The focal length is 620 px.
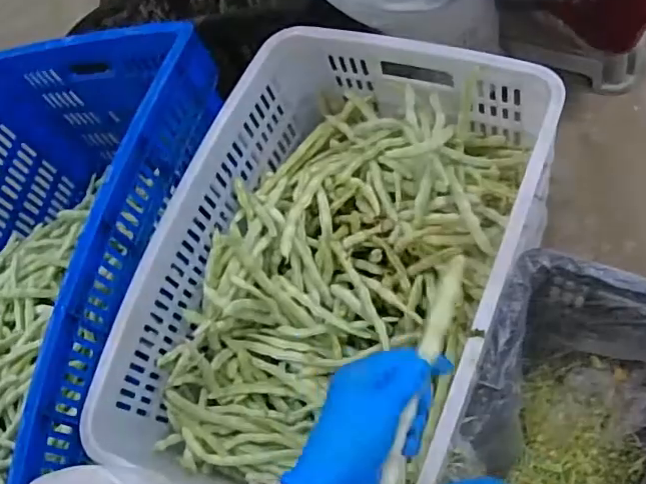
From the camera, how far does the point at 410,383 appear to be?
41.0 cm

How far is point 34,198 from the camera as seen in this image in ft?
3.295

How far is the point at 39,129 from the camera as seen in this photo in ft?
3.207

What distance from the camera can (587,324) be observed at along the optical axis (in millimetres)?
692

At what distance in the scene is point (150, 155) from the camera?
28.91 inches

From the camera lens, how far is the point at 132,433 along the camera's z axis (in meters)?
0.666

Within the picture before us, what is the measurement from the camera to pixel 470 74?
0.681 meters

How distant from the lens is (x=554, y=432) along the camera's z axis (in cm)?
70.0
